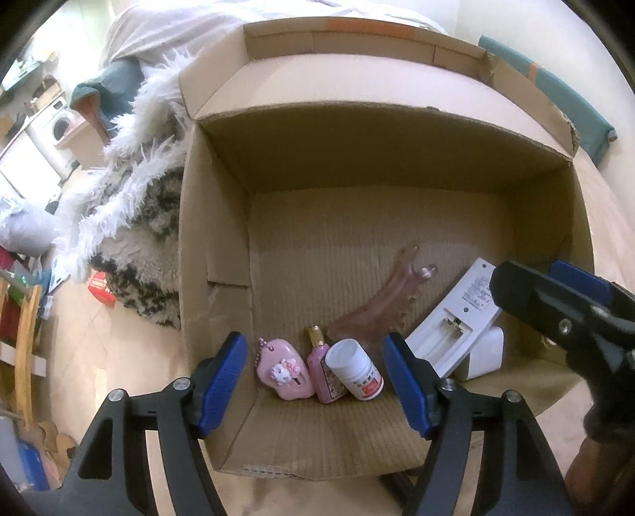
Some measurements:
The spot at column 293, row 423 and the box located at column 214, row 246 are 12.2 centimetres apart.
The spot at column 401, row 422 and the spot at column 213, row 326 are 12.9 centimetres apart.
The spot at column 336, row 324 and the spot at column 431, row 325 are 7.5 centimetres apart.
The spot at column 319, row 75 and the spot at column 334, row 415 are 22.8 centimetres apart.
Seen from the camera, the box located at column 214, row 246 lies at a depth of 12.6 centimetres.
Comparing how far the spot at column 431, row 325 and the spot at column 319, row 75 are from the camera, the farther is the spot at column 431, row 325.
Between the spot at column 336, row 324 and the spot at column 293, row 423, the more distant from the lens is the spot at column 336, row 324.
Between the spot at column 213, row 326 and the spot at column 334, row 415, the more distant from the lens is the spot at column 334, row 415.
